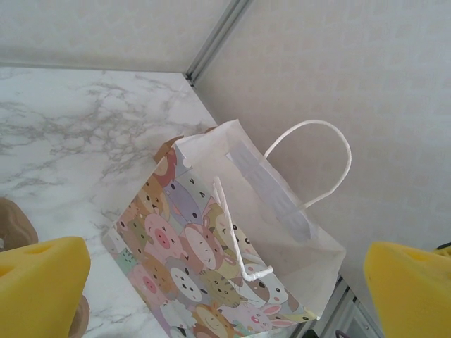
L/R offset to the bag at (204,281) from the tips? -> 2.5 cm to the left.
how far left-right is the white handle at (218,191) relative to the hand -> 0.9 cm to the left.
Looking through the gripper camera, what's the vertical distance between the gripper's aim line and the bag? -> 18.6 cm down.
Question for the scene: gripper goes 23 cm ahead in its facing direction — is the white handle at (218,191) still beyond it? -> No.
Would a 6 cm advance of the TCP along its approach vector fall short of the bag? -> Yes.
